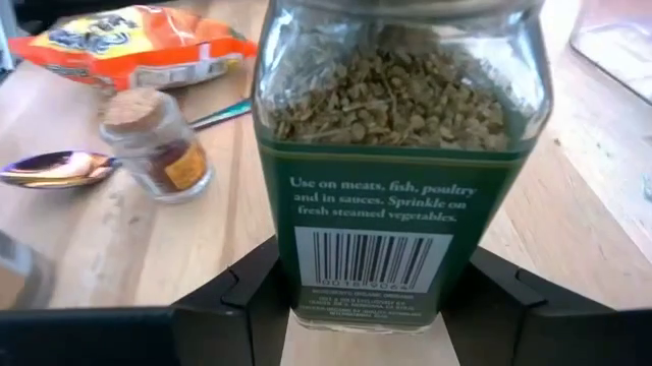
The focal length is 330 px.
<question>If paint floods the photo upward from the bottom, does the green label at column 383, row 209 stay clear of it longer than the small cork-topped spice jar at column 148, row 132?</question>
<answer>no</answer>
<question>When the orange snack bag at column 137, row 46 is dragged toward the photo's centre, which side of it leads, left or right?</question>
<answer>right</answer>
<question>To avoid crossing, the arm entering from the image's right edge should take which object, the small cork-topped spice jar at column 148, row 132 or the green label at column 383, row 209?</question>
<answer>the green label</answer>
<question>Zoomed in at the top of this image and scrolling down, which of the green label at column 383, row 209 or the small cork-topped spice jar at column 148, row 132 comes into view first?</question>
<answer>the small cork-topped spice jar</answer>
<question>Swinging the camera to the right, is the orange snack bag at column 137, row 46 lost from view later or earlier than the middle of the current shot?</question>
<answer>earlier</answer>
